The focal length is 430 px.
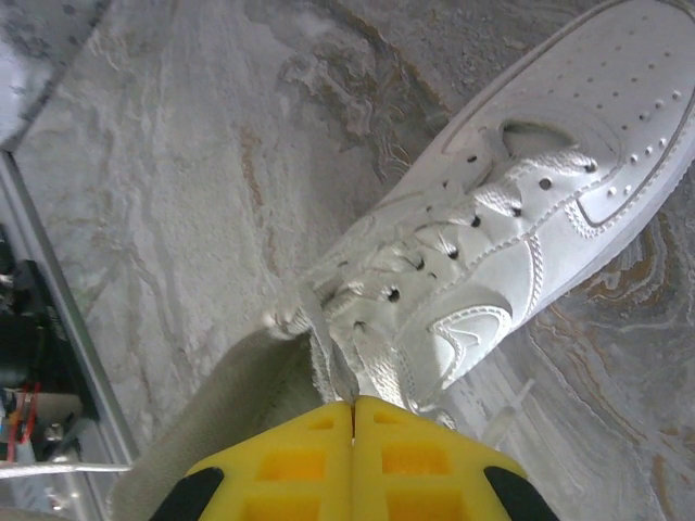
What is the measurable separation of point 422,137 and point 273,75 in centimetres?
14.2

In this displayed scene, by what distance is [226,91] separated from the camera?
341 millimetres

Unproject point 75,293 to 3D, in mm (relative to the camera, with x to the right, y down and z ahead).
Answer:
(-248, 30, 381)

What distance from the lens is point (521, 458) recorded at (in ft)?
0.614

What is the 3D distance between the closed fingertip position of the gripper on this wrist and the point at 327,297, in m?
0.045

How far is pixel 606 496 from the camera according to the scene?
6.70 inches

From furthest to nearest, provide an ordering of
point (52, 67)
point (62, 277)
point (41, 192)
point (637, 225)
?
1. point (52, 67)
2. point (41, 192)
3. point (62, 277)
4. point (637, 225)

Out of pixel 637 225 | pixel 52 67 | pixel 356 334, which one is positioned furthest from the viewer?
pixel 52 67

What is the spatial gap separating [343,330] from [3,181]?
575 mm

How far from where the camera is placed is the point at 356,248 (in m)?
0.153

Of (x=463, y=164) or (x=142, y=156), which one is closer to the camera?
(x=463, y=164)

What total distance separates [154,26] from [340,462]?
481mm

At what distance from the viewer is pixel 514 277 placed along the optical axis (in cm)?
14.5

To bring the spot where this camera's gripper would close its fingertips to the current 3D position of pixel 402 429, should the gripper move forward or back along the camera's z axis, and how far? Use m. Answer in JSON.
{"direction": "back", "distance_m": 0.018}

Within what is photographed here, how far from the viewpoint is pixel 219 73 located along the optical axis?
35.1 centimetres

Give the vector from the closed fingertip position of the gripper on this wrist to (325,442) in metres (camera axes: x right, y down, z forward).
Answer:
(-0.005, -0.005, -0.021)

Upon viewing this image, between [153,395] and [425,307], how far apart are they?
252 mm

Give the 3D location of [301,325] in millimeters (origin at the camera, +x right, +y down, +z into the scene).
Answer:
(-15, 21, 136)

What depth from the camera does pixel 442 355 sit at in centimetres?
14.3

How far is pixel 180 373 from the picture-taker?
0.297m

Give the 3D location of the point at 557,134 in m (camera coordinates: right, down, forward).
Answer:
(0.069, -0.042, 0.140)

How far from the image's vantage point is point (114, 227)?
0.374m

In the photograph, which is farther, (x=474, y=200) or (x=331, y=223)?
(x=331, y=223)

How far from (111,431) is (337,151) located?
0.269 metres

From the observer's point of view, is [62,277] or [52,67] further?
[52,67]

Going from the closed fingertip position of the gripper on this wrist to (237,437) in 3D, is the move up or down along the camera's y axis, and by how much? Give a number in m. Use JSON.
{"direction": "down", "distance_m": 0.032}

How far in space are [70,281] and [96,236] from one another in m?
0.050
